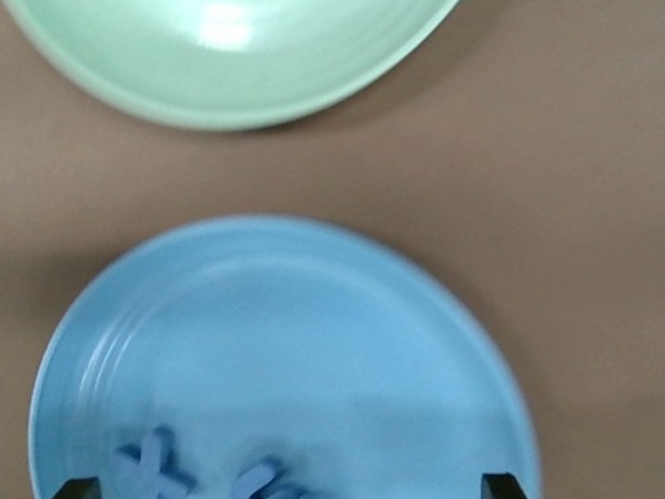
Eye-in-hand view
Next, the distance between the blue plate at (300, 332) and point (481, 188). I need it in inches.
around 3.5 inches
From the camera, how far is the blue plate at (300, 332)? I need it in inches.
around 10.0 inches
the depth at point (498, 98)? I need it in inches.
around 9.1 inches
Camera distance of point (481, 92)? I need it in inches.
around 9.1 inches
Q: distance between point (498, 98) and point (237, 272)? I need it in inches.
around 4.6 inches
